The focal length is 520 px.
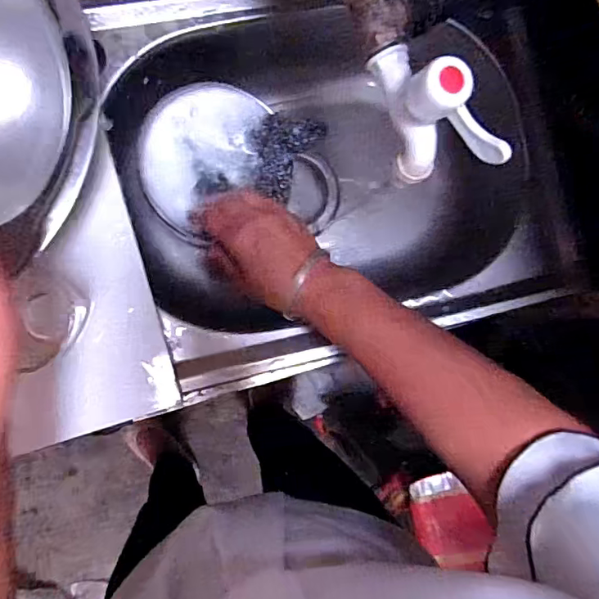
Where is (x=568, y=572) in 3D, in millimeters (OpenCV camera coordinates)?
(126, 128, 256)

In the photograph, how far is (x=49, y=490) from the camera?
1.060m

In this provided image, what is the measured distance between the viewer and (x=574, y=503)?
272 mm

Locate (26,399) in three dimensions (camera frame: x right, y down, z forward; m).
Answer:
(-0.210, 0.077, 0.392)

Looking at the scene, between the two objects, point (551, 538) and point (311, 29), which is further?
point (311, 29)

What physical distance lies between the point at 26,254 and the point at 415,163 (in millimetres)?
249

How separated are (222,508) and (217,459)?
2.635 ft

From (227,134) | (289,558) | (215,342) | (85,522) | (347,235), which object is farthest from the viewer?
(85,522)

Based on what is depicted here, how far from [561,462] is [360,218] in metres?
0.394

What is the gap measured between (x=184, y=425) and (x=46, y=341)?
0.813 metres

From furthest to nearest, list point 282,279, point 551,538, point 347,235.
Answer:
point 347,235 > point 282,279 > point 551,538

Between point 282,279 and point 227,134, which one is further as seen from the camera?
point 227,134

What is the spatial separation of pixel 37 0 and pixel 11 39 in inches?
0.98

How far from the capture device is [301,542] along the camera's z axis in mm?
367

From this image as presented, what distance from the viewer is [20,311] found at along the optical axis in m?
0.391

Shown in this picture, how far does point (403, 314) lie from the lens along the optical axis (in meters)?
0.388

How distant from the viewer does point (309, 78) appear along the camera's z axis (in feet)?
1.927

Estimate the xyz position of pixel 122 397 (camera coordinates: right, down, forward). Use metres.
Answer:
(-0.147, 0.081, 0.427)

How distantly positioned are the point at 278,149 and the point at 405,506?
0.496 m

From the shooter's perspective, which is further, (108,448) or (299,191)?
(108,448)

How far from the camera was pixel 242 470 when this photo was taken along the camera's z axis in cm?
120.2

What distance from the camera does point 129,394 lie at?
42.9 cm

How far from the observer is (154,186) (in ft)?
1.647
